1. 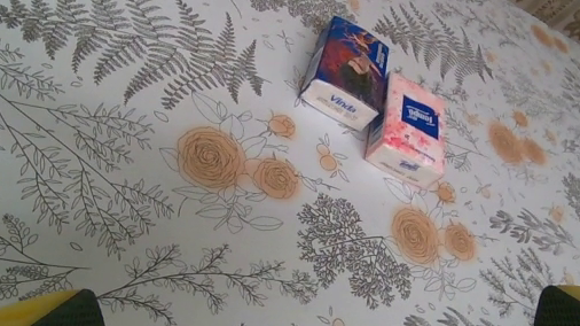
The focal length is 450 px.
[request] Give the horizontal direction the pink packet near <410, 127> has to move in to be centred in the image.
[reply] Left
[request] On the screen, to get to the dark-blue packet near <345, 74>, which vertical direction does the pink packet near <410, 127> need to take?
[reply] Up
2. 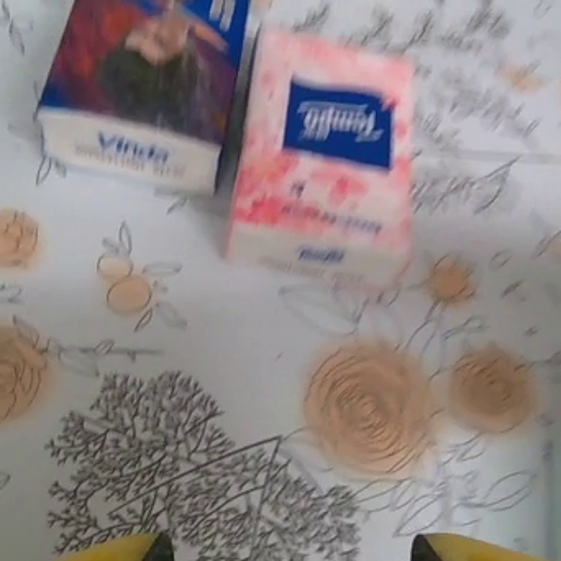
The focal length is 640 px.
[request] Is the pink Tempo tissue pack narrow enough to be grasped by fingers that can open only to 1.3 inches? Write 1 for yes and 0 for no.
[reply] 0
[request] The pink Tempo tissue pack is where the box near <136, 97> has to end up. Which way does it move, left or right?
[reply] Right
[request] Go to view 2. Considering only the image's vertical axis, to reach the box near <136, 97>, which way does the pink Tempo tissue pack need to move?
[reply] Up
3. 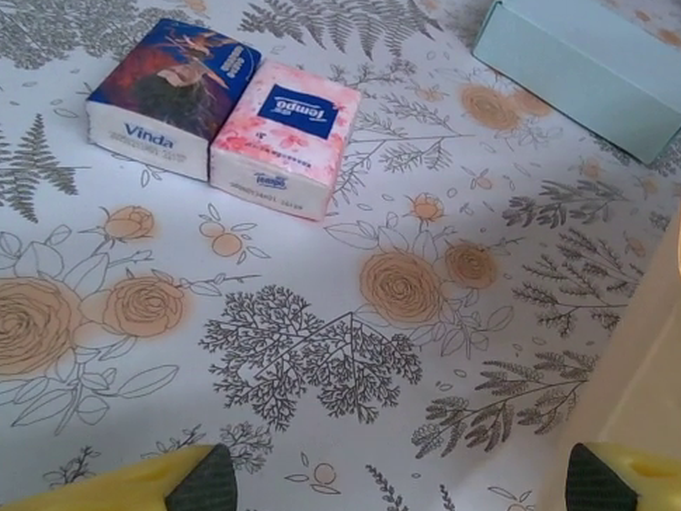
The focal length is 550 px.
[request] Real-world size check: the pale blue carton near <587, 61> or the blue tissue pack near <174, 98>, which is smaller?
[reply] The blue tissue pack
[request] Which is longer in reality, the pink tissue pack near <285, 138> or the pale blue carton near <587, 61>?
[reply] The pale blue carton
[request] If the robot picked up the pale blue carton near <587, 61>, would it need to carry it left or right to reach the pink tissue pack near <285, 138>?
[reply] Left
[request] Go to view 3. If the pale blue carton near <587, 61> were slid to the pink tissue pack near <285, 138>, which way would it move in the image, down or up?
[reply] Down
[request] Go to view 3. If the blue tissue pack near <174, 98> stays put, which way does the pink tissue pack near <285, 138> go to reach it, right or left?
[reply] Left
